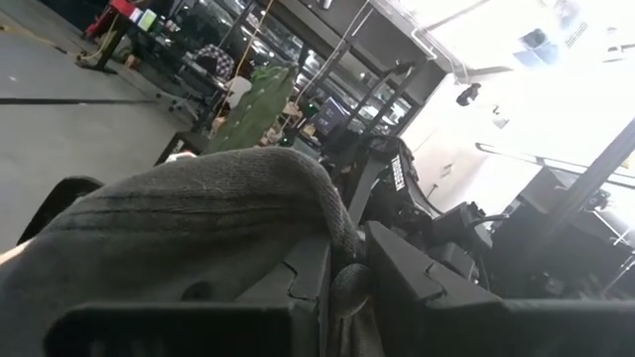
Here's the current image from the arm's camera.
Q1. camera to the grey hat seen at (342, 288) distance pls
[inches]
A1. 4 inches from the camera.

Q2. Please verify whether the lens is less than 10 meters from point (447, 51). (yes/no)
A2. Yes

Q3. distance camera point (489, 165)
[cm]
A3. The camera is 410 centimeters from point (489, 165).

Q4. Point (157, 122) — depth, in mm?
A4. Its depth is about 3675 millimeters.

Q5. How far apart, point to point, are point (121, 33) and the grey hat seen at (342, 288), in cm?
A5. Looks like 476 centimeters.

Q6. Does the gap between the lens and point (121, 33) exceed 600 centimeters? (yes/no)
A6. No

